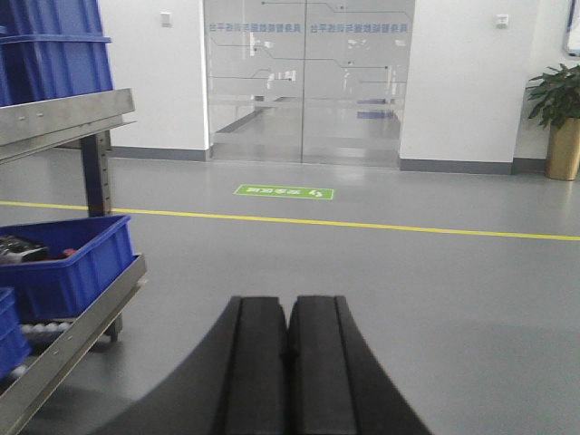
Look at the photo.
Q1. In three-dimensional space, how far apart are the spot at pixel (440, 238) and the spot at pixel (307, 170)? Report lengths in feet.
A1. I get 5.2 feet.

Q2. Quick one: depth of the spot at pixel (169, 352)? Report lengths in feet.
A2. Depth: 5.1 feet.

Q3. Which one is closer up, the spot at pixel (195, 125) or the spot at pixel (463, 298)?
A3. The spot at pixel (463, 298) is closest.

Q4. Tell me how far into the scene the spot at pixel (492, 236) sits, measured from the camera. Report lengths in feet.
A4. Roughly 8.4 feet.

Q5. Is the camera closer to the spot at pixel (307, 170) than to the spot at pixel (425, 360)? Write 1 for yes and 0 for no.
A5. 0

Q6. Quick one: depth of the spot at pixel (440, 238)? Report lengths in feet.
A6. Looks like 8.2 feet.

